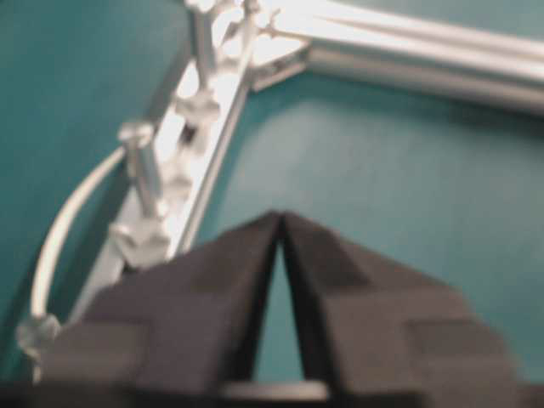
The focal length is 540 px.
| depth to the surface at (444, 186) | 29.3 cm |
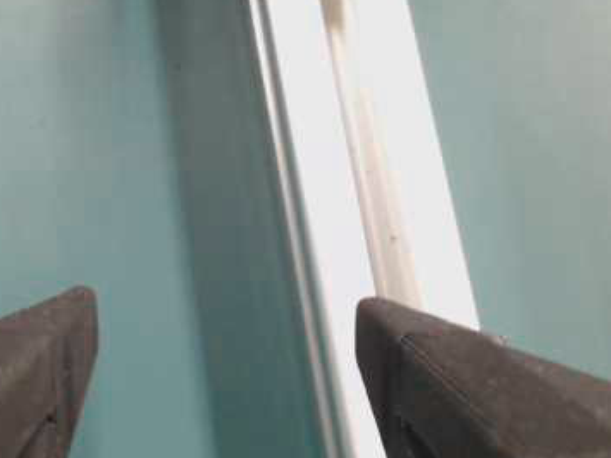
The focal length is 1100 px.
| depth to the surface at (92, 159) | 24.4 cm |
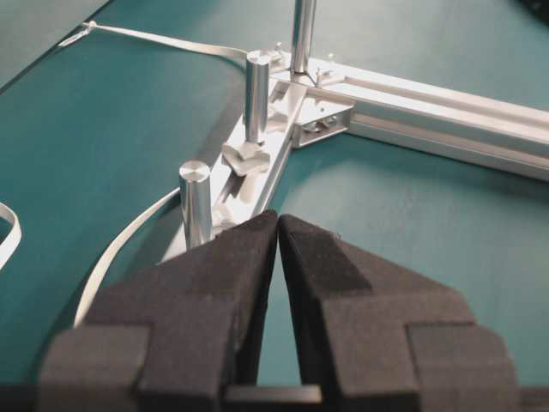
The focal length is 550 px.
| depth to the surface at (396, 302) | 9.1 cm |
